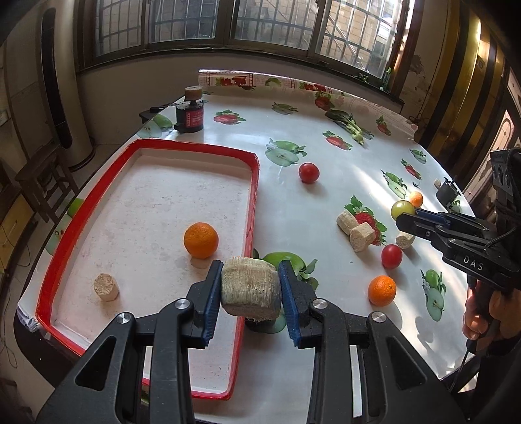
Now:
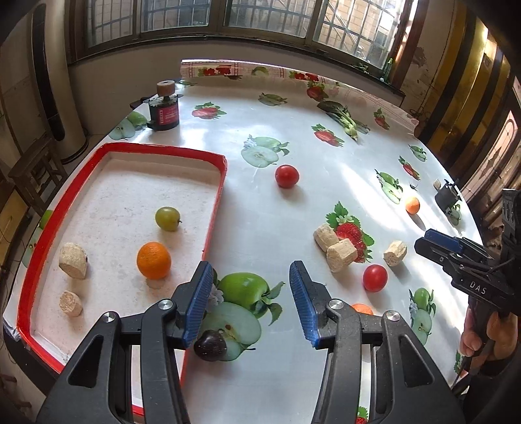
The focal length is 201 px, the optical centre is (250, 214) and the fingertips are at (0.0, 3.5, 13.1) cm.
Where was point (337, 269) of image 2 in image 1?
[360, 248]
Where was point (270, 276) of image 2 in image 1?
[305, 254]
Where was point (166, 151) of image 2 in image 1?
[199, 149]
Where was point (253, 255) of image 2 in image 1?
[287, 237]
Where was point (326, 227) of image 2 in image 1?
[347, 213]
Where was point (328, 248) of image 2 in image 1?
[351, 230]
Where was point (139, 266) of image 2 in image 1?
[186, 245]
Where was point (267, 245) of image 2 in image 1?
[298, 229]
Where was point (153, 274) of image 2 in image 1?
[202, 252]
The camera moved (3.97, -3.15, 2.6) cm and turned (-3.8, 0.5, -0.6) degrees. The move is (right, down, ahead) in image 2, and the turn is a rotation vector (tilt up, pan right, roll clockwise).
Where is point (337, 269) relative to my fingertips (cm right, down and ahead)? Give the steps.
Same point in image 1: (360, 248)
Lens distortion: significant, but it mostly cancels in the depth
Corrected for the turn = (360, 248) rotated by (3.8, -0.5, 0.6) degrees = (356, 235)
Parallax in y = 235 - 269 = -34 px
Pixels from centre = 235 - 214 = 21 px
Depth = (focal length × move down - pixels from centre × move ahead) / parallax = (201 × (-3.15) - 21 × 2.6) / (-34) = (-633.15 - 54.6) / (-34) = -687.75 / (-34) = 20.2 cm
Right of the camera ≈ 9.7 cm
Down from the camera ≈ 6.1 cm
Offset = (right, down, depth) - fingertips = (9.7, 6.1, 20.2) - (0.0, 3.5, 13.1) = (9.7, 2.6, 7.1) cm
Is that point where the fingertips would close? no
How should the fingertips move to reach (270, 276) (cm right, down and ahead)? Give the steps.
Same point in image 1: (305, 254)
Lens distortion: small
Corrected for the turn = (305, 254) rotated by (3.8, -0.5, 0.6) degrees = (302, 241)
Parallax in y = 241 - 276 = -35 px
Pixels from centre = 241 - 214 = 27 px
Depth = (focal length × move down - pixels from centre × move ahead) / parallax = (201 × (-3.15) - 27 × 2.6) / (-35) = (-633.15 - 70.2) / (-35) = -703.35 / (-35) = 20.1 cm
Right of the camera ≈ 2.1 cm
Down from the camera ≈ 6.5 cm
Offset = (right, down, depth) - fingertips = (2.1, 6.5, 20.1) - (0.0, 3.5, 13.1) = (2.1, 3.0, 7.0) cm
Is that point where the fingertips would close? no
